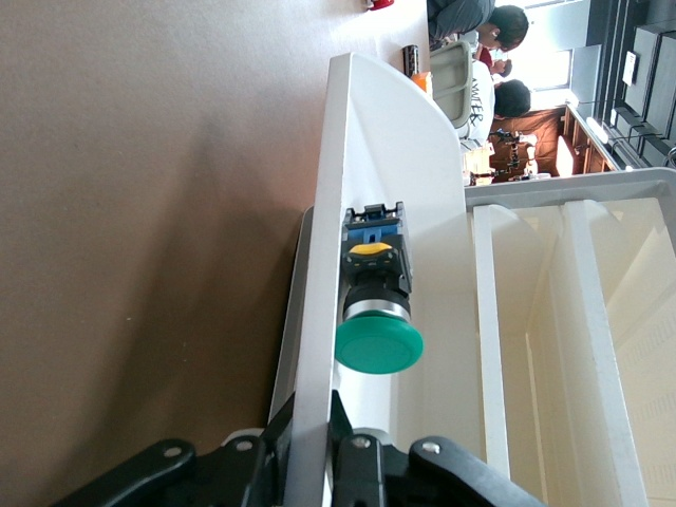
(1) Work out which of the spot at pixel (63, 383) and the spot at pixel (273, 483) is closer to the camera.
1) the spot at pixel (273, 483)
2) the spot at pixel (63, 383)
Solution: 1) the spot at pixel (273, 483)
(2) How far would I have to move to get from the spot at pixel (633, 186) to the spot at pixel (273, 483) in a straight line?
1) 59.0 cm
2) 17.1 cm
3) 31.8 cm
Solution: 3) 31.8 cm
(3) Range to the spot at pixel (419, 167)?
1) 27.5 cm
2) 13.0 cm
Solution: 1) 27.5 cm
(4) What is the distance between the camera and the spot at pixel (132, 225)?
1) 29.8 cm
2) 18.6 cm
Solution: 2) 18.6 cm
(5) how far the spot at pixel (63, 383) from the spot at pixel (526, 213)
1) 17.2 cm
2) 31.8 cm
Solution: 2) 31.8 cm
